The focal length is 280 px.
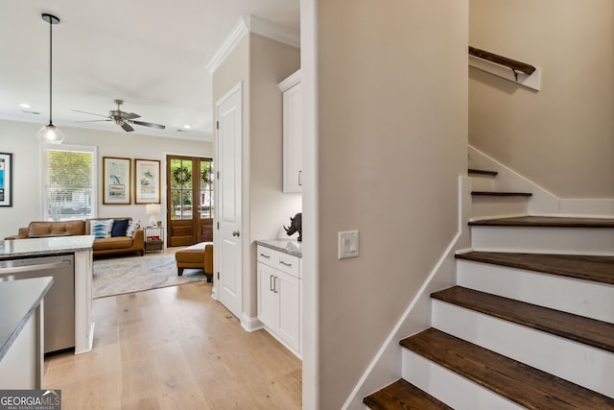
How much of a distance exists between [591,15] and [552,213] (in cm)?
151

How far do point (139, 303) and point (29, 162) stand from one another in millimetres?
4847

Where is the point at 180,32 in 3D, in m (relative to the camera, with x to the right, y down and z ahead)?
(-1.30, -1.77, 2.91)

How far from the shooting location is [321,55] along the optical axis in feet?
3.87

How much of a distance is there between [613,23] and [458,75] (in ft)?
4.66

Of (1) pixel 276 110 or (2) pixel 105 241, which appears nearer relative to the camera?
(1) pixel 276 110

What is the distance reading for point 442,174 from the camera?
165cm

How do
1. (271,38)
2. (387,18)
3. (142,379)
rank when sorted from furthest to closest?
(271,38) > (142,379) > (387,18)

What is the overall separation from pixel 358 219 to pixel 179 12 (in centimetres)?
266

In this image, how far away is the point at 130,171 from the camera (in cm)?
680

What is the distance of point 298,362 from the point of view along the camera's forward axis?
2230 mm

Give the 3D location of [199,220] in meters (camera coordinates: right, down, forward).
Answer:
(-2.90, 0.41, 7.60)

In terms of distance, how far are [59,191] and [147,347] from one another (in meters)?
5.58

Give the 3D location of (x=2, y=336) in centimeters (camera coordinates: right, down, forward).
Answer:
(-85, 37, 79)

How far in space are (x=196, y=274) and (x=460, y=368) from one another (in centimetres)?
445

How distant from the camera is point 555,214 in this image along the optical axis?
2.29 m

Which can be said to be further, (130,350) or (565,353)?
(130,350)

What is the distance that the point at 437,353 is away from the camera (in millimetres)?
1294

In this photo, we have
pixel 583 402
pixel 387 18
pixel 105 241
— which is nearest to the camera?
pixel 583 402

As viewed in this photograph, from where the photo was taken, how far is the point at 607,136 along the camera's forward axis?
2.08 m

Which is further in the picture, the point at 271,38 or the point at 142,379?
the point at 271,38

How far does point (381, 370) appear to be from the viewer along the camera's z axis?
137cm

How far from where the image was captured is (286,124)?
2807 millimetres
